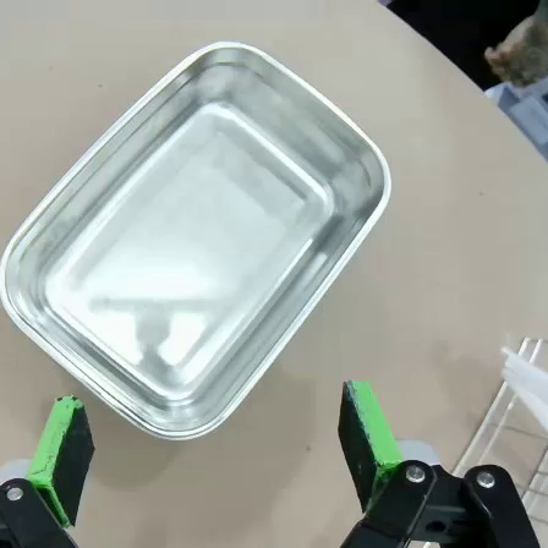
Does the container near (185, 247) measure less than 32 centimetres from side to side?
yes

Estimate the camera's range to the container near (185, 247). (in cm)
25 centimetres

